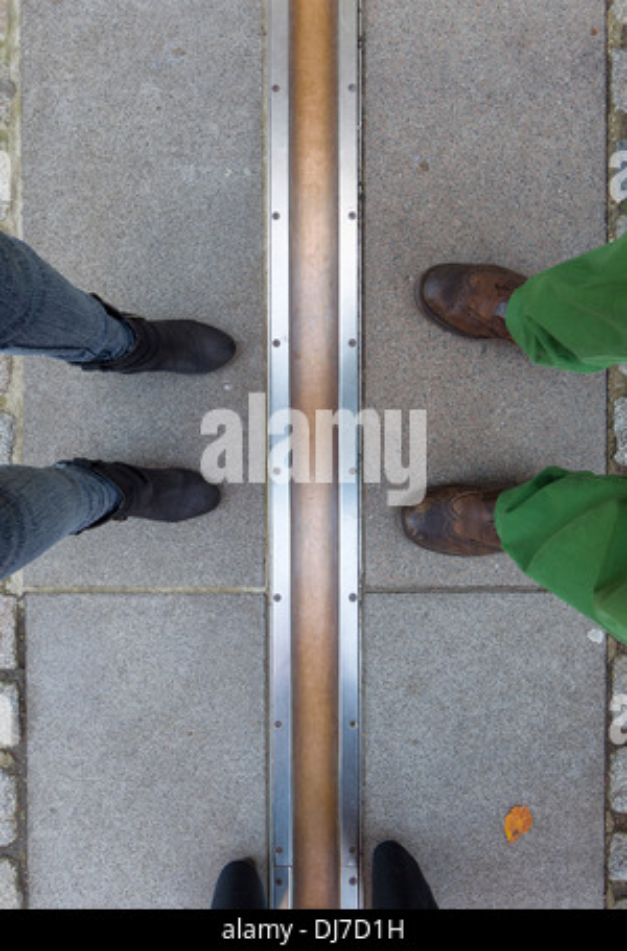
the brown leather boot at (469, 297) grasp width: 12 centimetres
the black ankle boot at (168, 345) grasp width: 8 centimetres
the black ankle boot at (168, 345) maximum length: 25 centimetres
depth reading for the brown leather boot at (469, 297): 111 centimetres
